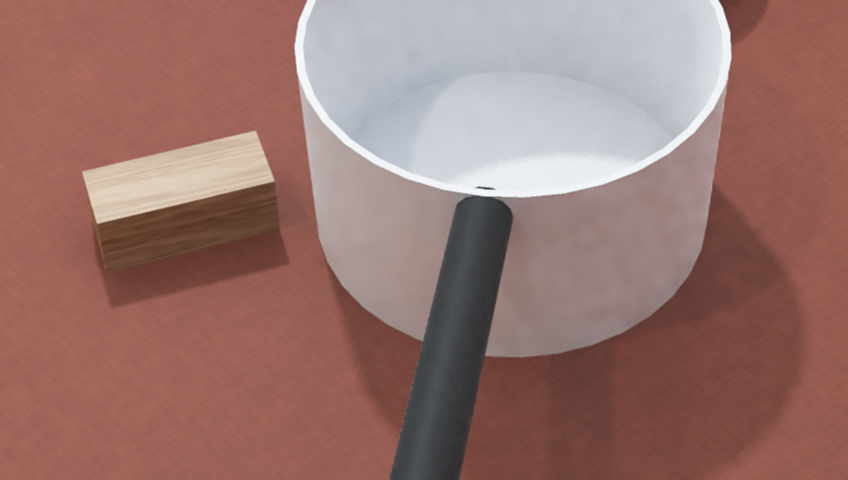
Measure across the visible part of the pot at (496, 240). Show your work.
Physical size ≈ 15.5 cm
Opposite edges: (320, 240), (702, 240)
Size in the image = 702 - 320 = 382 px
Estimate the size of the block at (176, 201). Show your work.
Physical size ≈ 7.5 cm
Opposite edges: (93, 222), (273, 178)
Size in the image = √((273 - 93)² + (222 - 178)²) = 185 px
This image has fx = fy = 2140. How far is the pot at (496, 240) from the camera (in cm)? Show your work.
Distance from the camera = focal length × physical size / size in the image = 2140 × 15.5 / 382 = 86.8 cm
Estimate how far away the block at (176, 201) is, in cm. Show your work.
Distance from the camera = focal length × physical size / size in the image = 2140 × 7.5 / 185 = 86.8 cm
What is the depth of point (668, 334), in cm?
85.5
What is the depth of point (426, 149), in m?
0.924
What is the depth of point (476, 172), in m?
0.914
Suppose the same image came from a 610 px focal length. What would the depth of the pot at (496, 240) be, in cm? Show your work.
Distance from the camera = focal length × physical size / size in the image = 610 × 15.5 / 382 = 24.8 cm
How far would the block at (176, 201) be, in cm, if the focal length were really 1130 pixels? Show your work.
Distance from the camera = focal length × physical size / size in the image = 1130 × 7.5 / 185 = 45.8 cm
